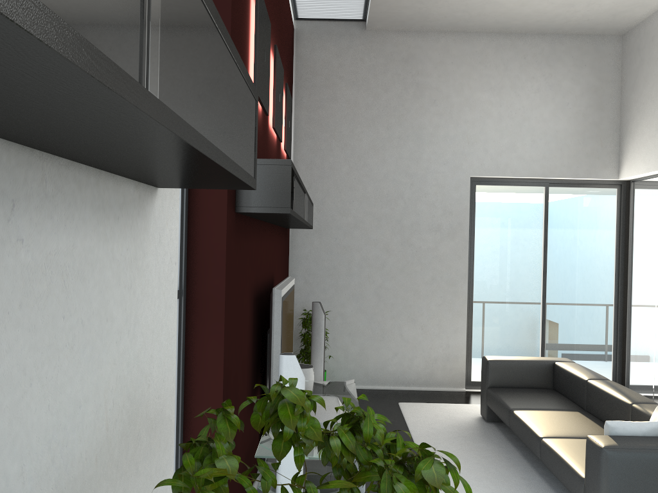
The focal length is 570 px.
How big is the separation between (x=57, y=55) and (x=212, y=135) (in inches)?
24.8

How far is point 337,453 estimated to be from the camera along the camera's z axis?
4.15ft

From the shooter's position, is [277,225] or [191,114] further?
[277,225]

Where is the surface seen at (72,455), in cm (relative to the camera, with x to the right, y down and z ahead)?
(-55, 45, 121)

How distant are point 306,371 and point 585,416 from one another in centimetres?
261

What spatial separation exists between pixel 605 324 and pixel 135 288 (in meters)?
7.05

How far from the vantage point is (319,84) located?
7149mm

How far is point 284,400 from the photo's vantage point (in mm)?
1269

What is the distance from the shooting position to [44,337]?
1.09 m

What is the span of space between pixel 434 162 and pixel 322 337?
2.64 m

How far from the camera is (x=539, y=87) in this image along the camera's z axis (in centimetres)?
713

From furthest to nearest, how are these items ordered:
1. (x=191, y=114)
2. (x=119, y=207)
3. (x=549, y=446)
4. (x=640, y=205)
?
(x=640, y=205) > (x=549, y=446) > (x=119, y=207) > (x=191, y=114)

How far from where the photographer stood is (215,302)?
2.92m

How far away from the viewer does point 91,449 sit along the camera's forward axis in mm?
1314

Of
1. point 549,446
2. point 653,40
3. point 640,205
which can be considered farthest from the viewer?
point 640,205

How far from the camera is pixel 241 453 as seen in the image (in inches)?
142

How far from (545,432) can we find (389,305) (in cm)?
298

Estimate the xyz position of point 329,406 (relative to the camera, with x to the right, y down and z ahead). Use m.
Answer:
(0.00, 1.29, 4.61)

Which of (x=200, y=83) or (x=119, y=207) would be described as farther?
(x=119, y=207)

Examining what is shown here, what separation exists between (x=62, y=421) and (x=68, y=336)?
17 centimetres

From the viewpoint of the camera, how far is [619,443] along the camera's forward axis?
3.40 m

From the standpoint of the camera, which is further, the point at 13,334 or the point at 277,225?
the point at 277,225

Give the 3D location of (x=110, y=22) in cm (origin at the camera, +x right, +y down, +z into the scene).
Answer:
(-24, -25, 63)
